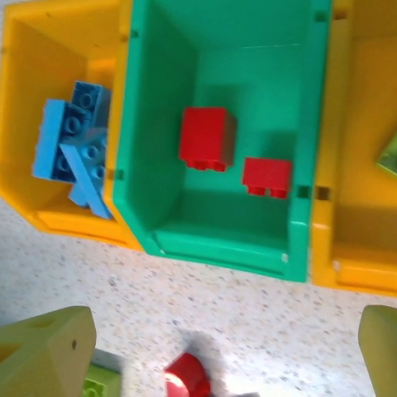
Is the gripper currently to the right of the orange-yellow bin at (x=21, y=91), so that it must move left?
Yes
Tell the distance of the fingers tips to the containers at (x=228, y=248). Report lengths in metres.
I'd put it at 0.119 metres.
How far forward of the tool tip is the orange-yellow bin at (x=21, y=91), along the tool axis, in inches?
Roughly 7.9 inches.
